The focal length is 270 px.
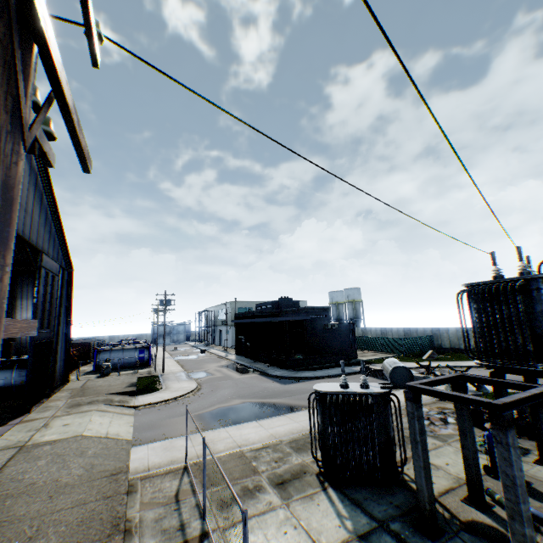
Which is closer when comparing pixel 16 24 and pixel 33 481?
pixel 16 24

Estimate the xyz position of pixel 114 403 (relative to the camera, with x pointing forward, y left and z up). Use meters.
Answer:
(19.39, 11.18, -9.42)

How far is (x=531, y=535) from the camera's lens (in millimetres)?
5375

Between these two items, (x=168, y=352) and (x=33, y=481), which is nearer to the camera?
(x=33, y=481)

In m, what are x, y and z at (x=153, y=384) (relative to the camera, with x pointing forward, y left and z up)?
(26.47, 11.46, -11.04)

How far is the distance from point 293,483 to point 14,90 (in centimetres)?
1182

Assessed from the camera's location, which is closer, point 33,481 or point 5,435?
point 33,481

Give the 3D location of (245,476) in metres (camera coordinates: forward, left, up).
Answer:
(10.04, 0.96, -7.58)

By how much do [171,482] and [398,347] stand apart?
1428 inches

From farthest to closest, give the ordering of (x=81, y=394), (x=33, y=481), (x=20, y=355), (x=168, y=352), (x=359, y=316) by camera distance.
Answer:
(x=359, y=316)
(x=168, y=352)
(x=20, y=355)
(x=81, y=394)
(x=33, y=481)

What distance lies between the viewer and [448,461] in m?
10.4

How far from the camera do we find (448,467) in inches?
393

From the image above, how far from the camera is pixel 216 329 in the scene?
2717 inches

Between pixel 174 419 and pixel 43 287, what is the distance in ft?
42.9

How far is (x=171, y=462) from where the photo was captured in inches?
444

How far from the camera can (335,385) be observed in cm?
1082

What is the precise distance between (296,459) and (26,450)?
11.7 metres

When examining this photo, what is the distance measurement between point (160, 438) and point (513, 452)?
48.4 feet

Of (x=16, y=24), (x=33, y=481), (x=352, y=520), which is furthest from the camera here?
(x=33, y=481)

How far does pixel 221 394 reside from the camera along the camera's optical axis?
73.0ft

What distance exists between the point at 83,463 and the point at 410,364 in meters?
30.8

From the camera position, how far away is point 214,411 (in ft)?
59.9

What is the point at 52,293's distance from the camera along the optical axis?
21.3 meters
